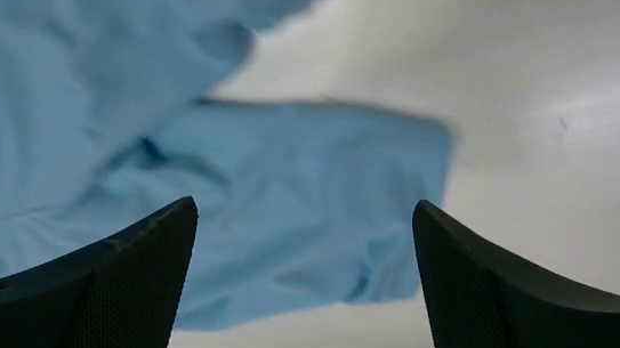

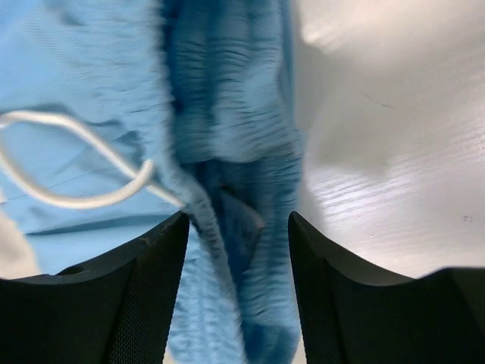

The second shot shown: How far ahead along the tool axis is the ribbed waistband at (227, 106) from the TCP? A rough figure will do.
3 cm in the pointing direction.

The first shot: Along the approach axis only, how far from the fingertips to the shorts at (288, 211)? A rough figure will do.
7 cm more.

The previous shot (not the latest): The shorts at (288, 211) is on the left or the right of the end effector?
The shorts at (288, 211)? left.

